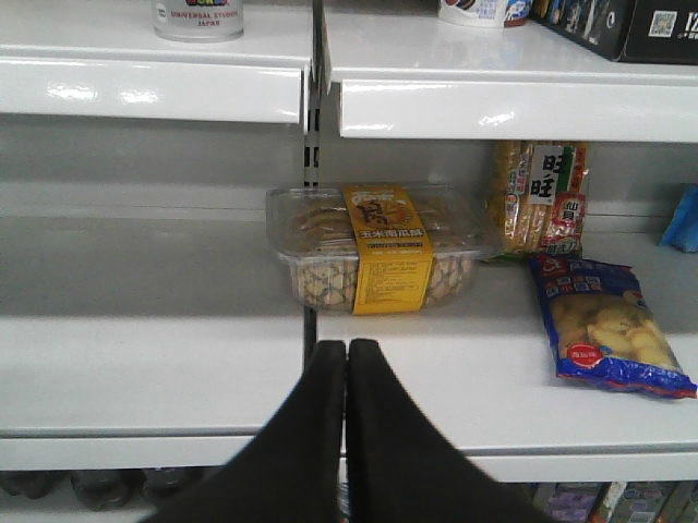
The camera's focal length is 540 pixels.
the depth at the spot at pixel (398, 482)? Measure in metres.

0.066 m

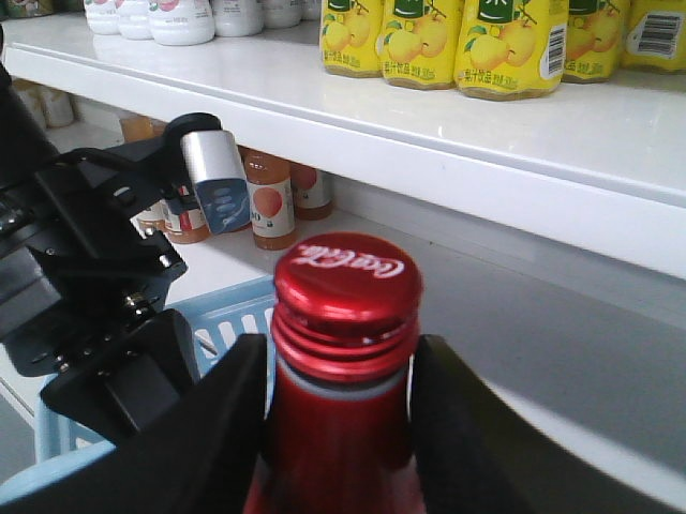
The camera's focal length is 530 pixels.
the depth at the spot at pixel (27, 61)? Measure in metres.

0.571 m

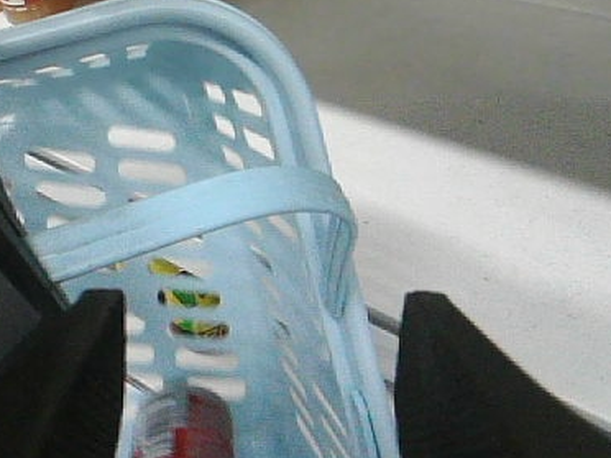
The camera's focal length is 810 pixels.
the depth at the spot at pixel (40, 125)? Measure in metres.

0.259 m

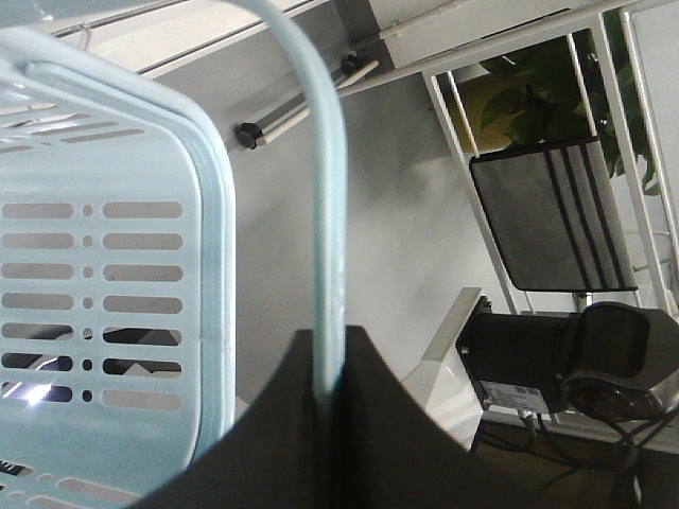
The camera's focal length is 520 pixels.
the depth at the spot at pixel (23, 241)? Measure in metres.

0.287 m

